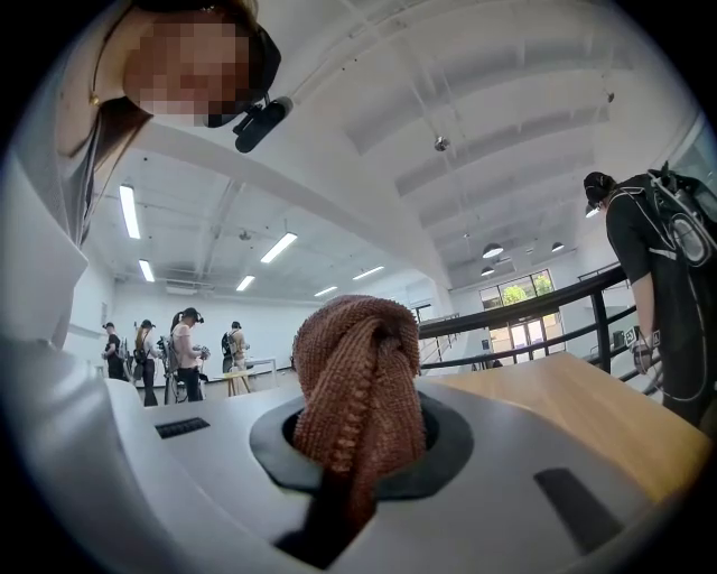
Say the depth of the spot at pixel (363, 230). Give it in m. Format: JSON
Answer:
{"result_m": 2.04}
Measure the straight-line distance from the spot at pixel (304, 260) to the spot at pixel (515, 352). Give it in m. Format: JSON
Answer:
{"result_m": 5.66}
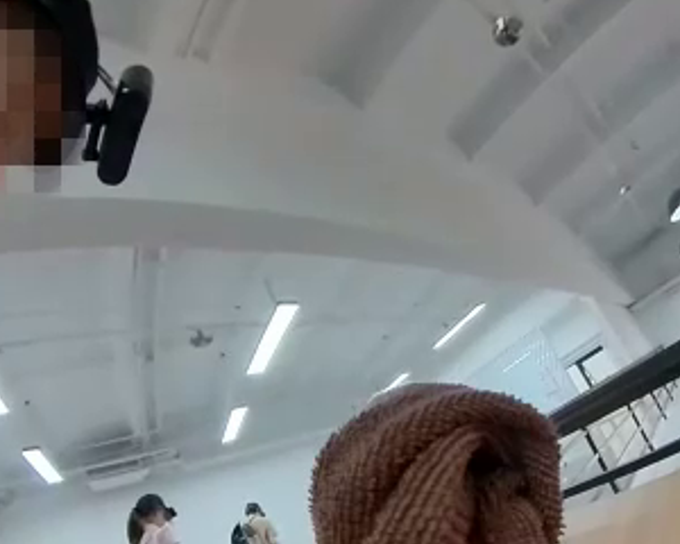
Say the depth of the spot at pixel (300, 343). Give it in m. Format: JSON
Answer:
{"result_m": 5.28}
Measure the straight-line distance from the spot at pixel (241, 103) to the spot at pixel (327, 180). Give it in m. Format: JSON
Answer:
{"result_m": 0.69}
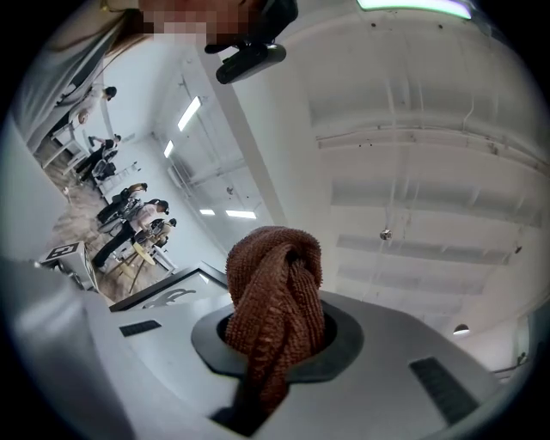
Say the depth of the spot at pixel (198, 161). Give it in m. Format: JSON
Answer:
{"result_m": 4.09}
Measure the straight-line distance from the spot at pixel (296, 167) to the spot at pixel (369, 195). Give it in m. Format: JSON
Answer:
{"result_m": 1.66}
